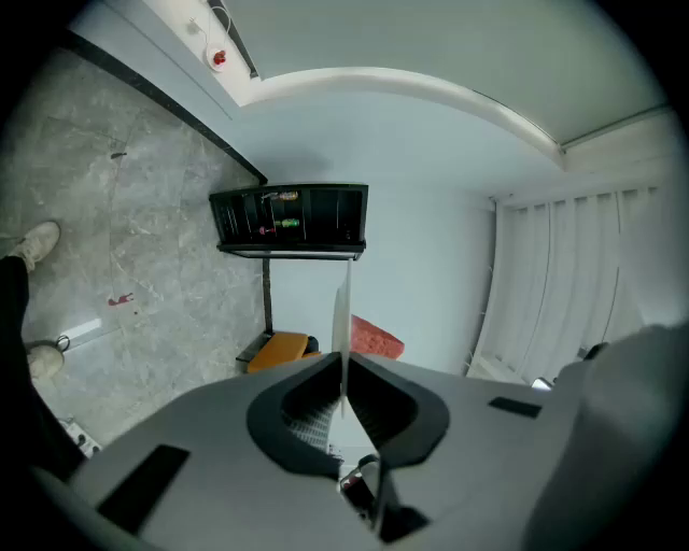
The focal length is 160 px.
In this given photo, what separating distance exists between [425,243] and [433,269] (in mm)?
283

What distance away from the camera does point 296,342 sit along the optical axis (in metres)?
1.635

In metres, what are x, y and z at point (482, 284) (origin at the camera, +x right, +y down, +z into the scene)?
(1.618, 0.111, 1.552)

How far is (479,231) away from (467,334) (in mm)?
1222

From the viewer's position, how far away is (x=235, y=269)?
1.252 meters

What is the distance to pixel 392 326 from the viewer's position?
1686 mm

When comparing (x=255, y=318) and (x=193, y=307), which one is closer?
(x=193, y=307)

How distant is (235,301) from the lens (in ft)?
4.161

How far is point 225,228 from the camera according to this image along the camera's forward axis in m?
1.012

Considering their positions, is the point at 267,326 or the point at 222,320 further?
the point at 267,326

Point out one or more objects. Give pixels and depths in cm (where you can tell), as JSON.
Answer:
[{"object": "plate", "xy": [341, 312]}, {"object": "slice", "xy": [377, 338], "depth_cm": 14.4}]

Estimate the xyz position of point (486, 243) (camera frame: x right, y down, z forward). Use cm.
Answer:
(161.8, -35.8, 148.4)

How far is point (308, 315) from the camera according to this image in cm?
173.0

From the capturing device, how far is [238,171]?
1089 mm

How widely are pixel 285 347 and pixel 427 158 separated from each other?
2096 mm

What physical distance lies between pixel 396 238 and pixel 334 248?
2.696 ft

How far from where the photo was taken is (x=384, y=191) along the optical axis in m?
1.487
